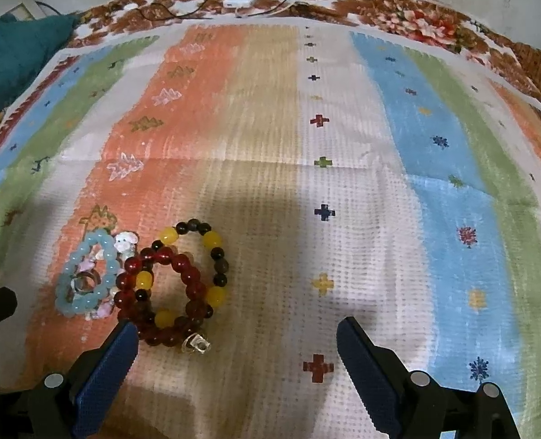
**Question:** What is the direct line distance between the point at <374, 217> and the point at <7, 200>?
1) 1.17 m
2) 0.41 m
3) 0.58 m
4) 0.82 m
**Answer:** 2

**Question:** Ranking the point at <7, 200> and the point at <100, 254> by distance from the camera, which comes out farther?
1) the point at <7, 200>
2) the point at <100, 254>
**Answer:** 1

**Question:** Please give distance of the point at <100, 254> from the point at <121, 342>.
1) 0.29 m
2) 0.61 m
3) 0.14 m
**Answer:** 3

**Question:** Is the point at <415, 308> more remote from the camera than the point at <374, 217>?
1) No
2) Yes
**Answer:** 1

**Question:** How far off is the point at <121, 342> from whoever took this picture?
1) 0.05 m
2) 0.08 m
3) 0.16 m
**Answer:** 2

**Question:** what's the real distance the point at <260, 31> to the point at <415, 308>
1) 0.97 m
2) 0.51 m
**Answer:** 2

